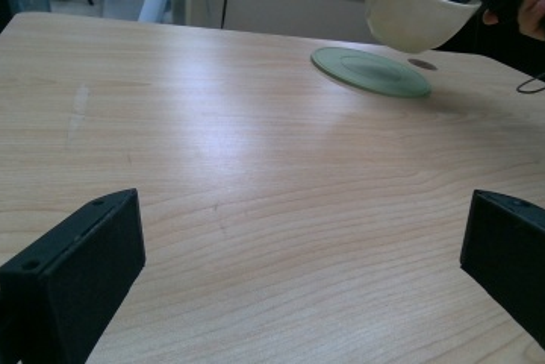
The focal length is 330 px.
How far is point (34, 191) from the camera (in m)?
0.168
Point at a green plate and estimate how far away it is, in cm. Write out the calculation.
Location: (371, 72)
Edge pixels: (311, 55), (430, 89)
Size in pixels = √((430 - 311)² + (89 - 55)²) = 124 px
Real size ≈ 15.8 cm
Depth = focal length × real size / size in pixels = 330 × 15.8 / 124 = 42.0 cm
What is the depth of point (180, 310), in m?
0.135
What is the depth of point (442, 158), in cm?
28.2
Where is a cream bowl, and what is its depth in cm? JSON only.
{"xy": [415, 23], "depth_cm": 33.2}
